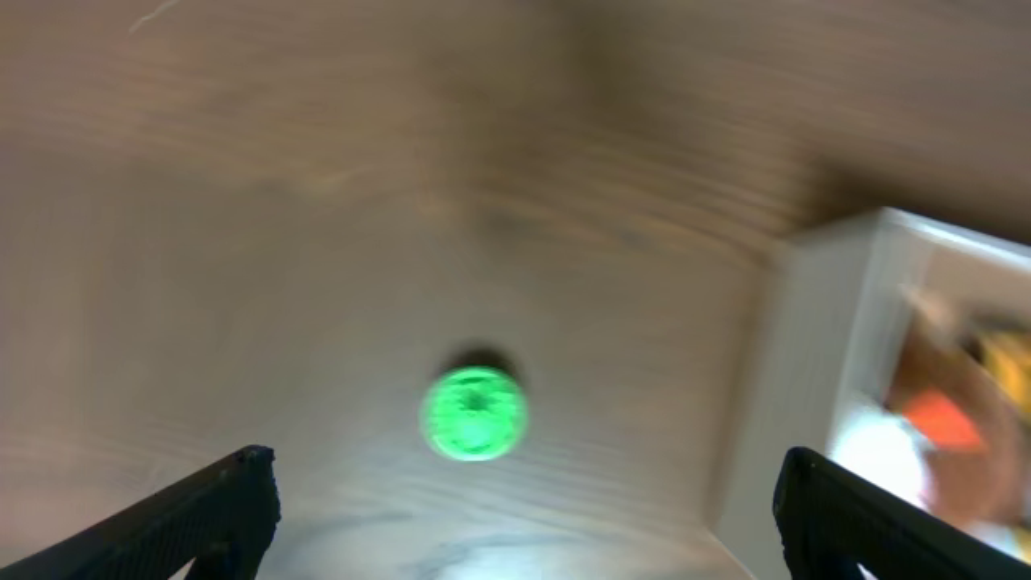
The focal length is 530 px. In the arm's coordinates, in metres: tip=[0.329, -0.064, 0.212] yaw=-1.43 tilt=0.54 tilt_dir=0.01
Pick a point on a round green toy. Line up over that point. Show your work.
Round green toy: pixel (474, 408)
Where the gripper would land: (489, 377)
Error right in the picture ≈ -0.008 m
Error up in the picture ≈ -0.017 m
Picture right, in the arm's axes = (cos(yaw), sin(yaw)) = (cos(-1.43), sin(-1.43)) = (0.140, -0.990)
Picture up, in the arm's axes = (-sin(yaw), cos(yaw)) = (0.990, 0.140)
Move = error right · picture right + error up · picture up = -0.008 · (0.140, -0.990) + (-0.017) · (0.990, 0.140) = (-0.018, 0.006) m
Goal = tip + move = (0.329, -0.064) + (-0.018, 0.006) = (0.311, -0.058) m
Length of the move = √((-0.018)² + 0.006²) = 0.019 m
Lined up to begin with (within 0.02 m)? 0.019 < 0.02, so yes
